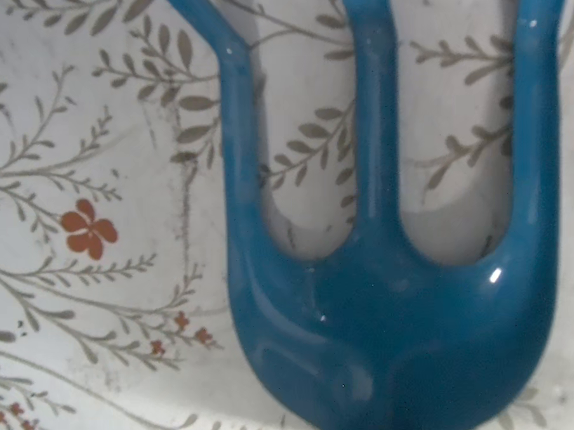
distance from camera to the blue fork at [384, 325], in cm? 9.3 cm
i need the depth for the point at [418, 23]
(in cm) 8.7 cm
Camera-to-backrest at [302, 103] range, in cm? I can't tell, because I don't see any backrest.
